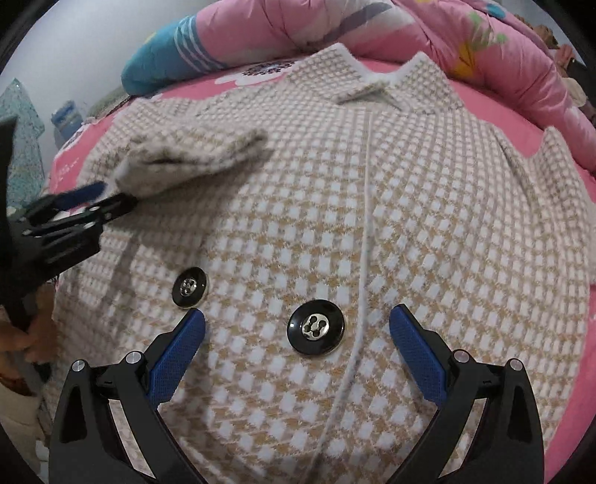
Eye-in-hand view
(1) Camera-to-black button @ (317,325) range, in cm?
Solution: around 9.5 centimeters
(2) What's the actual width across the black button @ (317,325), in cm?
Solution: around 2.5 centimeters
(3) Quick one: depth of the pink floral bedspread @ (257,73), in cm?
Solution: around 39.7 centimeters
